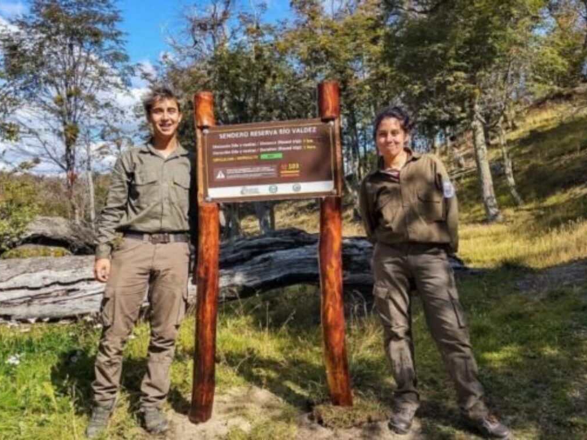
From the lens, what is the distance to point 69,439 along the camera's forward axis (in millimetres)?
3318

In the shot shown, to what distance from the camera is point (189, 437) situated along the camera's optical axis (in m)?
3.66

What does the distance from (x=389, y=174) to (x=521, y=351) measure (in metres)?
2.76

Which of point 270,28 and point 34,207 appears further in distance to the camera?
point 270,28

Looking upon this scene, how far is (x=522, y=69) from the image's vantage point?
57.7 feet

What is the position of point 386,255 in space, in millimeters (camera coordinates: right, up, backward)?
(700, -268, -3654)

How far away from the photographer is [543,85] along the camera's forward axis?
17.9 meters

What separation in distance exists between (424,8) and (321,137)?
56.3 ft

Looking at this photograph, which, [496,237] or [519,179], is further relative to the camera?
[519,179]

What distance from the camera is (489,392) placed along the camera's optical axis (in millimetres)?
4239

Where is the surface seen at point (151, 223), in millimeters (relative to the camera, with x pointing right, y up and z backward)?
(-1074, -29, -3598)

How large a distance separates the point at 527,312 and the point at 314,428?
372 cm

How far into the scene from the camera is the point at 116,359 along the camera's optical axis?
3.52m

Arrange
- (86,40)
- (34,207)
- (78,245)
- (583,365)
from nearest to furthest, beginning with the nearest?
(583,365) → (34,207) → (78,245) → (86,40)

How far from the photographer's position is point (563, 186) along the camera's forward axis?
1772cm

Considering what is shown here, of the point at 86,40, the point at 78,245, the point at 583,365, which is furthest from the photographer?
the point at 86,40

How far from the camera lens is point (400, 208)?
3.54 meters

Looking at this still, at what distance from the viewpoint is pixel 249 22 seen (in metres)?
22.3

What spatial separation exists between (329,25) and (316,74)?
2243 millimetres

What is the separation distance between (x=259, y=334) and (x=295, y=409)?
64.9 inches

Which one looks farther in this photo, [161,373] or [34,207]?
[34,207]

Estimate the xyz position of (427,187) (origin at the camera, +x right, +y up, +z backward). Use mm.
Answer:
(974, 237, -3538)

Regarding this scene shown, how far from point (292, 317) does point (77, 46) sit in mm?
17891
